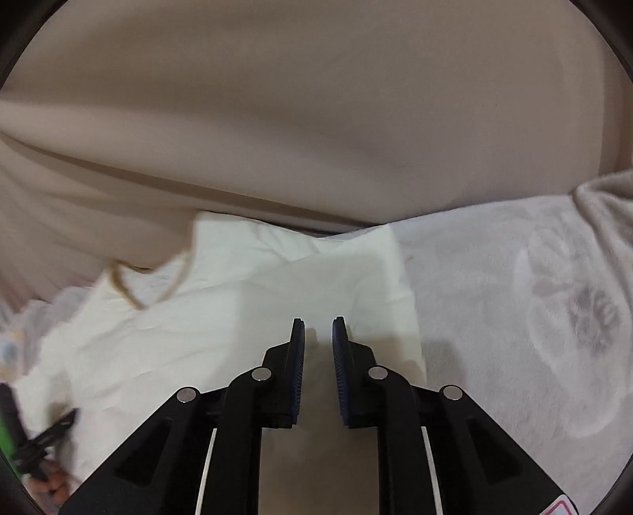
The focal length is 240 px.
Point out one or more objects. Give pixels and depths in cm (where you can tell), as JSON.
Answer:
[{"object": "beige curtain", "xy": [317, 99], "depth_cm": 16.1}, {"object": "blanket", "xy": [514, 317], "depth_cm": 14.5}, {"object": "jacket", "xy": [237, 317]}]

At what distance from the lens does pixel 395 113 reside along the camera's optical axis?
0.171 meters

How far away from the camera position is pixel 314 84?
0.494 ft

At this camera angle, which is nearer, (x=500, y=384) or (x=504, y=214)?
(x=500, y=384)

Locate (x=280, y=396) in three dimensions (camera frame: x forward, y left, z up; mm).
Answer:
(74, 13, -45)

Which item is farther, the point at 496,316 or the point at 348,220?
the point at 348,220

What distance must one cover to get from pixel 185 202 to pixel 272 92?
0.141 meters

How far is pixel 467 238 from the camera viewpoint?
0.674 feet

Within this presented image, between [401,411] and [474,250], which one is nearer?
[401,411]

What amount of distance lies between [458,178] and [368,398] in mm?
242

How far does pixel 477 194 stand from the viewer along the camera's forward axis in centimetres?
23.2

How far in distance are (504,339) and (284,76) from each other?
0.852 feet

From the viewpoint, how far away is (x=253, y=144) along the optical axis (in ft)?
0.613

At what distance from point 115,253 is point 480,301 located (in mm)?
453

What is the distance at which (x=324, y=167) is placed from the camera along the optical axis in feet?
0.694

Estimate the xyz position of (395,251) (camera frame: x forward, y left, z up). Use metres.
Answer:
(0.217, -0.072, 0.013)

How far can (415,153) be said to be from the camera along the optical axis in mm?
202

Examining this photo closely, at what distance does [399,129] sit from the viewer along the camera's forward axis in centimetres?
18.3
